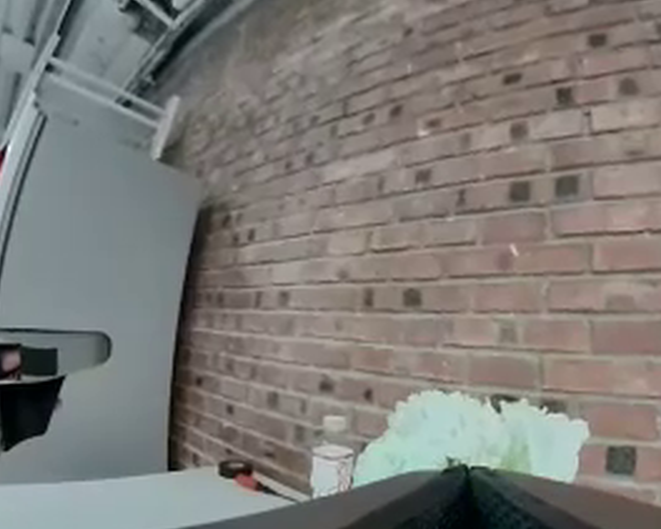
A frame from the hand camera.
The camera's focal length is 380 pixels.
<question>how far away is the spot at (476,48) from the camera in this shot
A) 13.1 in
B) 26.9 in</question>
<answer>B)</answer>
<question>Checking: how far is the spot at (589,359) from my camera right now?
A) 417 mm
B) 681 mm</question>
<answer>A)</answer>
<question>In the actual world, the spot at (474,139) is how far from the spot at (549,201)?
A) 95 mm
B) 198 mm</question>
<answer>B)</answer>
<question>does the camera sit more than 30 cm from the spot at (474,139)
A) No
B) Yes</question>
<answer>B)</answer>
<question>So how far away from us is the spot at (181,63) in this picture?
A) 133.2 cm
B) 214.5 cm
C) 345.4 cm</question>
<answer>B)</answer>
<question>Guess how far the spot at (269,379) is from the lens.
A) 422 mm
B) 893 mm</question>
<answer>B)</answer>
